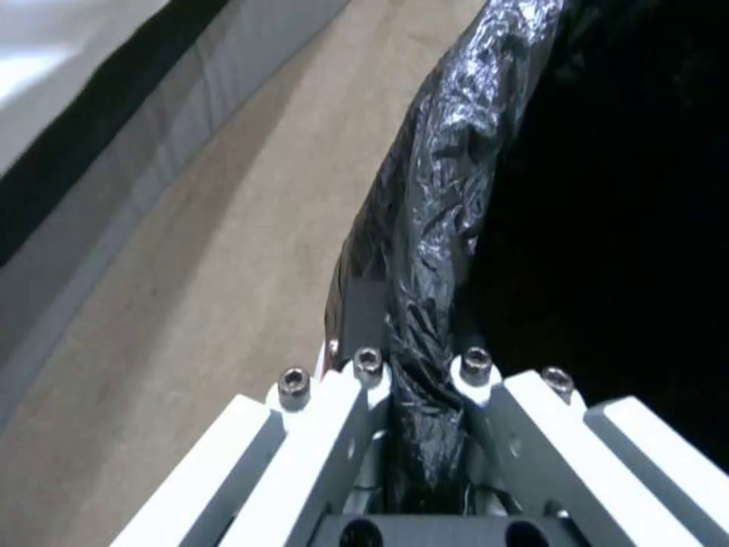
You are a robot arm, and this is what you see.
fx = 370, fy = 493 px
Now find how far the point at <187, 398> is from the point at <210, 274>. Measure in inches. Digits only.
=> 6.2
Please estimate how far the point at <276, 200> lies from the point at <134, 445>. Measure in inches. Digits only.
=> 14.2
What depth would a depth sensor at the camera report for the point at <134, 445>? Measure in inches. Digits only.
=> 17.9
